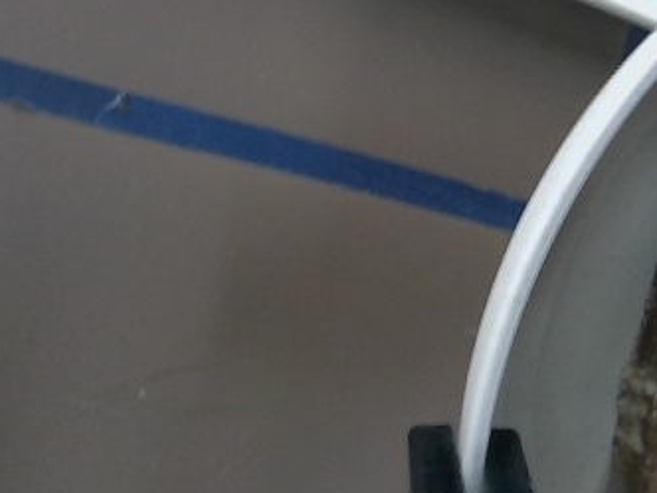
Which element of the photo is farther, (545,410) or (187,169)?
(187,169)

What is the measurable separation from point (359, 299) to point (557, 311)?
0.110m

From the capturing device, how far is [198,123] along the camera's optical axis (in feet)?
0.799

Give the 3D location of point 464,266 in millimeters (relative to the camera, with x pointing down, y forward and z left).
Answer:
(6, 275, -41)

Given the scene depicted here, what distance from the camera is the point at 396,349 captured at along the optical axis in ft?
0.898

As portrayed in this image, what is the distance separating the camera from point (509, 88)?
0.268 m

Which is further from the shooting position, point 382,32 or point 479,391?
point 382,32

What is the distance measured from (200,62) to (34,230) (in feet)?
0.197

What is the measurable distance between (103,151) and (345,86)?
0.220ft

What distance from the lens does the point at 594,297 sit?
0.162m

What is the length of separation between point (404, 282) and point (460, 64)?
0.066m

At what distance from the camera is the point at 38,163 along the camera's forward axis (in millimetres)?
235

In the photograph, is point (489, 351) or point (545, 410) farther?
point (545, 410)

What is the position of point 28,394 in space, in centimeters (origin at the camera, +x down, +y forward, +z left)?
(3.8, 24.6, 7.7)

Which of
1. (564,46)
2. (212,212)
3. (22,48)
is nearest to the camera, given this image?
(22,48)

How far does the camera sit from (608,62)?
0.275 metres

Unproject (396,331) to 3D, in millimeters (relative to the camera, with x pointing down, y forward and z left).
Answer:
(25, 273, -20)

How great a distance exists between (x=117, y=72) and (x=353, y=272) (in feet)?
0.280

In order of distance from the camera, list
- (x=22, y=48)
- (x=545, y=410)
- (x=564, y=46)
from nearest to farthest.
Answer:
(x=545, y=410) < (x=22, y=48) < (x=564, y=46)

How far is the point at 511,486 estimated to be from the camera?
0.139m

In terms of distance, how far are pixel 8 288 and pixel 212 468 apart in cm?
7.4

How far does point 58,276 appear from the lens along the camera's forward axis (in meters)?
0.242

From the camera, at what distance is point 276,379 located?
264 millimetres
